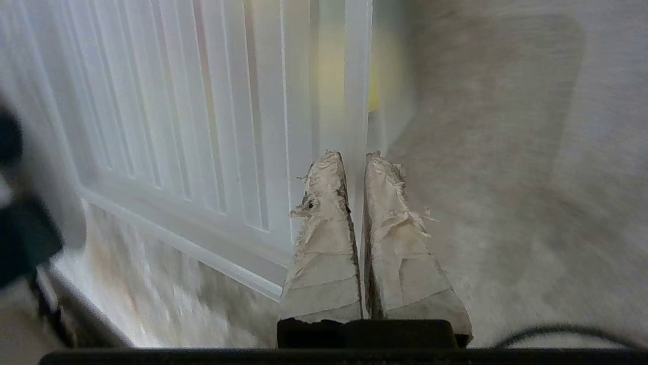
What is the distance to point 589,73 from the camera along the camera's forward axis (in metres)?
0.180

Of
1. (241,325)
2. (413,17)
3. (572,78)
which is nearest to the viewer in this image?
(572,78)

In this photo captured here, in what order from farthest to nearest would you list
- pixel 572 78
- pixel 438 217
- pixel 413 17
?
1. pixel 438 217
2. pixel 413 17
3. pixel 572 78

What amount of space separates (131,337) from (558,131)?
4.452ft

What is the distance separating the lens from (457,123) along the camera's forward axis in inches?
9.15

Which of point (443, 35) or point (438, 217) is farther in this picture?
point (438, 217)

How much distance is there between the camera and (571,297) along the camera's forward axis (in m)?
0.227

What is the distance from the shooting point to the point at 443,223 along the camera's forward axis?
0.267 metres

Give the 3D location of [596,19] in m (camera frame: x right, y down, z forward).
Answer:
(0.144, -0.087, 0.171)

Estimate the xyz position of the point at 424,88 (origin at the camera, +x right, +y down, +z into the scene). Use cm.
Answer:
(7.2, -7.0, 23.7)

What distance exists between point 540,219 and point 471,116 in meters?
0.085

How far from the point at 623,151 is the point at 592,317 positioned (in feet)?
0.391

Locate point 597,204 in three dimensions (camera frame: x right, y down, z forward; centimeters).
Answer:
(16.8, 1.2, 20.0)

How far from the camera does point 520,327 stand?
0.848 feet

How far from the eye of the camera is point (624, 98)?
17.5 cm

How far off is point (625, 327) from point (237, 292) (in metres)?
0.465

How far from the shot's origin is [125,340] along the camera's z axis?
119.8cm

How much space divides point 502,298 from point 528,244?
0.056 meters

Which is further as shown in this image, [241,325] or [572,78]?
[241,325]

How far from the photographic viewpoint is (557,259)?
22.4 cm

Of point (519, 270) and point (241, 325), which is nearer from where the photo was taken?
point (519, 270)

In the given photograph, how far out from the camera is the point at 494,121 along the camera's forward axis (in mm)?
218
